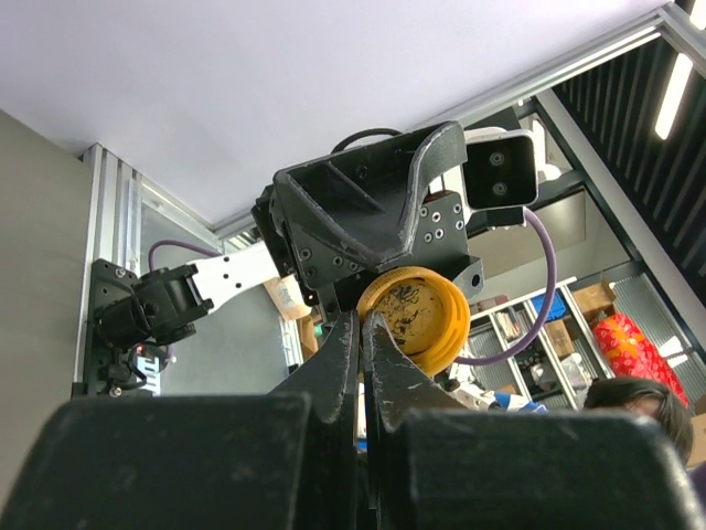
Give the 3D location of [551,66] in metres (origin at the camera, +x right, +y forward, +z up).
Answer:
(0.340, 0.755, 0.351)

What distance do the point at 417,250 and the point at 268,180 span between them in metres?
0.680

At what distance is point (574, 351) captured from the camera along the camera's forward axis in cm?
322.2

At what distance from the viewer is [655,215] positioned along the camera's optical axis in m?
3.536

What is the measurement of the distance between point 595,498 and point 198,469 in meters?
0.031

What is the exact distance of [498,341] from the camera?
3644 mm

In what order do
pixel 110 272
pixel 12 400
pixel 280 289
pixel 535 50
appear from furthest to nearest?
pixel 280 289 → pixel 535 50 → pixel 110 272 → pixel 12 400

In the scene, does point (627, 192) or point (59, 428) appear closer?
point (59, 428)

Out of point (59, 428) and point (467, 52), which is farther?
point (467, 52)

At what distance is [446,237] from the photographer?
0.244 meters

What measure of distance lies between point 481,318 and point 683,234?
5.446 ft

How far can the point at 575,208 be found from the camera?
13.475 feet

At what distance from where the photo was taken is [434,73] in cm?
72.8

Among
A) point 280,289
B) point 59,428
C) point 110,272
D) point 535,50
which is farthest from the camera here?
point 280,289

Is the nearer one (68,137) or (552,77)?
(68,137)

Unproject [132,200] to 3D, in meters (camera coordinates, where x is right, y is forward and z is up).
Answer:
(-0.378, 0.716, 0.109)

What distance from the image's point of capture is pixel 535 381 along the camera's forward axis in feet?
10.894

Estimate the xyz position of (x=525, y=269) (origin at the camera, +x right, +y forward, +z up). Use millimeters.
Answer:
(1639, 4222, -41)

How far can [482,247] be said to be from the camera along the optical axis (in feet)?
14.270

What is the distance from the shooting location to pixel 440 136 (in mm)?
211

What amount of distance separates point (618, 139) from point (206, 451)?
4.303 m

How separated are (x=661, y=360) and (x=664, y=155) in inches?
57.87

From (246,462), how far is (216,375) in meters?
0.760
